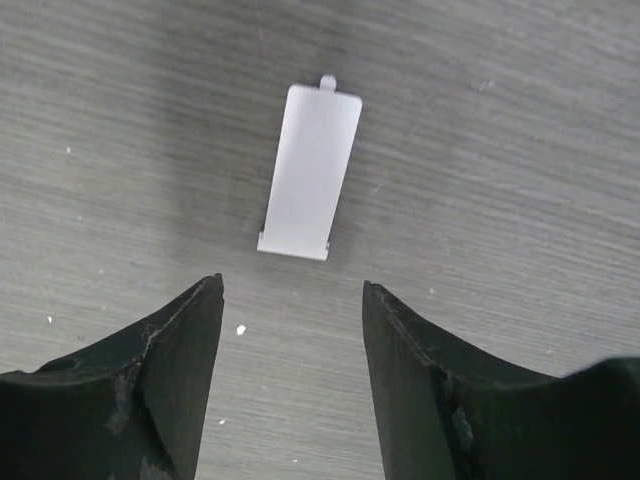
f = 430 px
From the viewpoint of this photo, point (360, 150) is 6 in away.
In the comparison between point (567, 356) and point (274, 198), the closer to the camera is point (274, 198).
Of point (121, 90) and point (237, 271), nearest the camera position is point (121, 90).
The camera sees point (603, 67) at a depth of 6 in.
